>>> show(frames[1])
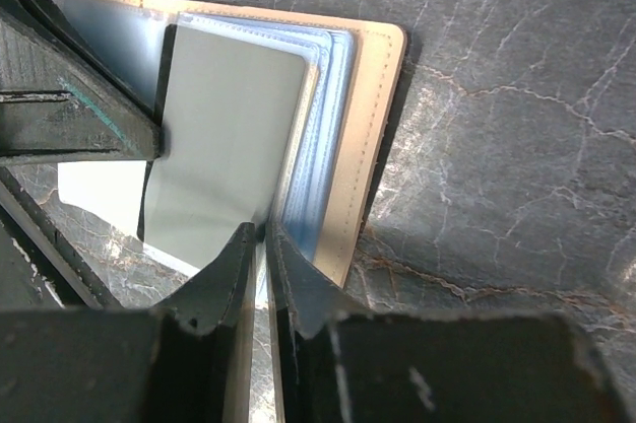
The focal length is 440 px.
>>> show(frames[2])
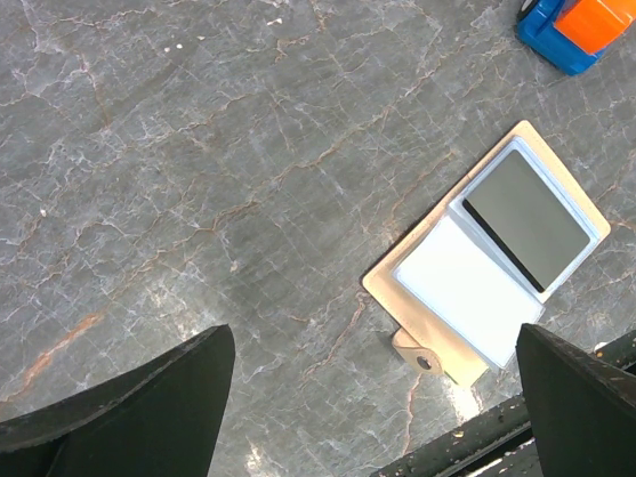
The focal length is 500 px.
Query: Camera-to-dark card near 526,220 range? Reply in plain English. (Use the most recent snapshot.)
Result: Approximately 33.1 cm.
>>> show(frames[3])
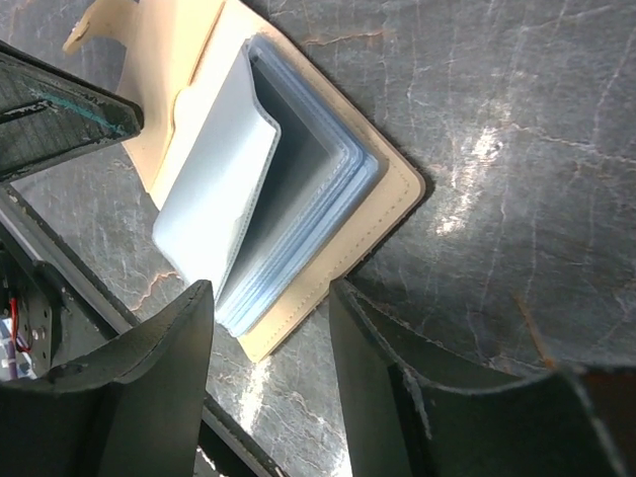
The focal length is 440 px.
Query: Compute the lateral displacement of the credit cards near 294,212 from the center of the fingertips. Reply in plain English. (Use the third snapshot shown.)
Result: About 0.7 cm to the right.
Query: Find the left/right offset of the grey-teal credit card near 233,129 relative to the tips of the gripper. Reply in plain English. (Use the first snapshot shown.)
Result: 1.0 cm to the left.
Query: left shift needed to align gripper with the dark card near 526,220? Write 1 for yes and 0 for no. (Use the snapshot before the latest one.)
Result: 0
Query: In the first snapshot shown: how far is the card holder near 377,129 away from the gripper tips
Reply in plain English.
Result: About 5.1 cm from the card holder near 377,129.
